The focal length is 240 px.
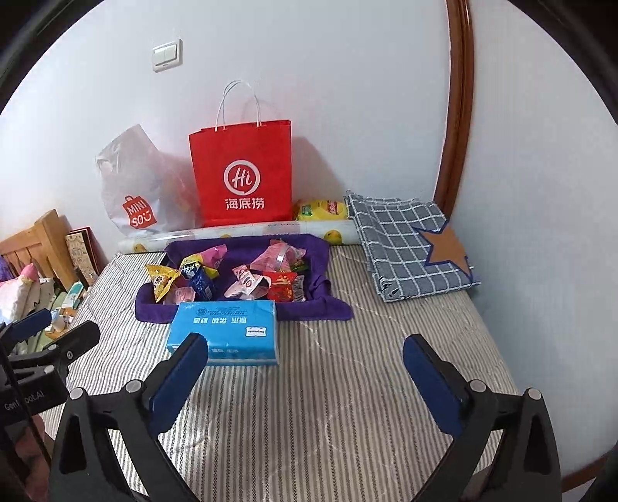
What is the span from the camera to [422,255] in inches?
19.05

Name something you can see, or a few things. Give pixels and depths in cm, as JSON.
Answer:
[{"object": "blue tissue pack", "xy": [226, 332], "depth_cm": 29.7}, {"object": "yellow triangular bag", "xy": [162, 280], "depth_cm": 37.6}, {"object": "red packet", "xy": [282, 286], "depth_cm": 38.1}, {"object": "purple towel", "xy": [321, 309], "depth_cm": 38.2}, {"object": "red paper bag", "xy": [241, 174], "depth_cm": 48.9}, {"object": "small blue packet", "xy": [201, 282], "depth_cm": 38.7}]

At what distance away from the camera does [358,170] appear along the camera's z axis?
0.618 m

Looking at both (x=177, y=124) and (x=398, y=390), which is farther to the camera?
(x=177, y=124)

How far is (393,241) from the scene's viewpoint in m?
0.508

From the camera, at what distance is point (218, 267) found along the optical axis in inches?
19.21

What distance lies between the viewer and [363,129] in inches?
21.44

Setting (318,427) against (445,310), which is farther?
(445,310)

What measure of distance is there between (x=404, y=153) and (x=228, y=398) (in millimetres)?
713

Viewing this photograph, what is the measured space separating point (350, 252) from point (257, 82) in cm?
49.0

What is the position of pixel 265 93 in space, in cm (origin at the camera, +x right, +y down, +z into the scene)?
(-10.0, -43.8, 47.1)

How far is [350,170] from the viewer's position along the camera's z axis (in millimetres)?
618

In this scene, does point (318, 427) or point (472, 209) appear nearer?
point (318, 427)

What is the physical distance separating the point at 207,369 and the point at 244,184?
1.289 ft

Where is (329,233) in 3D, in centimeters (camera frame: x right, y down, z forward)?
(5.5, -8.0, 54.1)

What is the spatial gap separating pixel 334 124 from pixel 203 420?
67.9cm

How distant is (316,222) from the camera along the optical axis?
55.1 centimetres

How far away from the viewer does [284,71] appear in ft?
1.428
